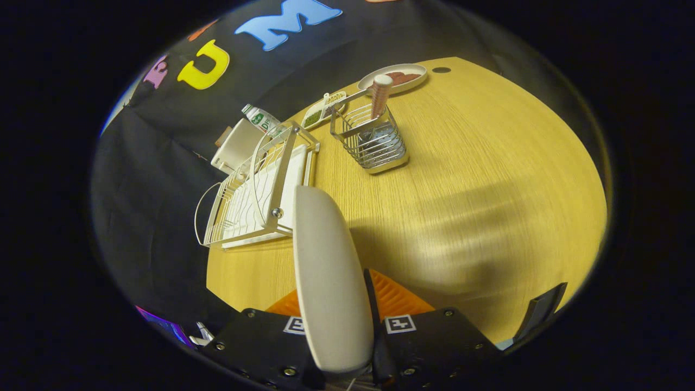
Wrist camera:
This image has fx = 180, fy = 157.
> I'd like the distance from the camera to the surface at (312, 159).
About 14.1 inches.
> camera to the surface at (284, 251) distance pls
The camera is 11.2 inches from the surface at (284, 251).
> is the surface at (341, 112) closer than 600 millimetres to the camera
Yes
